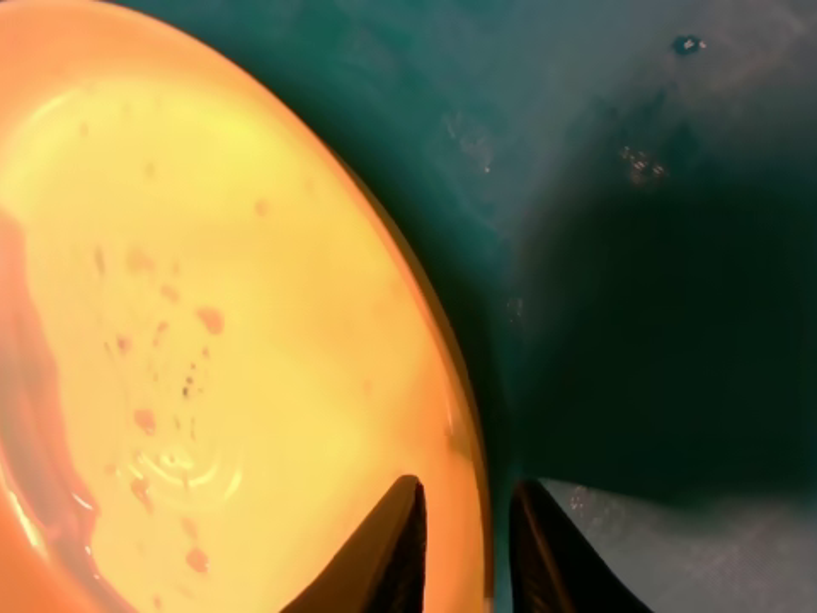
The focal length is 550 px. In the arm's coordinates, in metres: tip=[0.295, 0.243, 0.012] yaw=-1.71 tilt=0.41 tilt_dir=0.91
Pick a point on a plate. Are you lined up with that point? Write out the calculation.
Plate: pixel (181, 307)
Going straight down, the gripper lands at: (483, 476)
Gap right in the image ≈ -0.074 m
Gap up in the image ≈ 0.026 m
Image right, in the arm's axes = (cos(yaw), sin(yaw)) = (cos(-1.71), sin(-1.71)) = (-0.139, -0.990)
Image up, in the arm's axes = (-sin(yaw), cos(yaw)) = (0.990, -0.139)
Move = gap right × image right + gap up × image up = -0.074 × (-0.139, -0.990) + 0.026 × (0.990, -0.139) = (0.036, 0.070) m
New position = tip + move = (0.295, 0.243) + (0.036, 0.070) = (0.331, 0.313) m
Length of the move = √(0.036² + 0.070²) = 0.079 m
Lined up (within 0.02 m)? 0.079 ≥ 0.02, so no
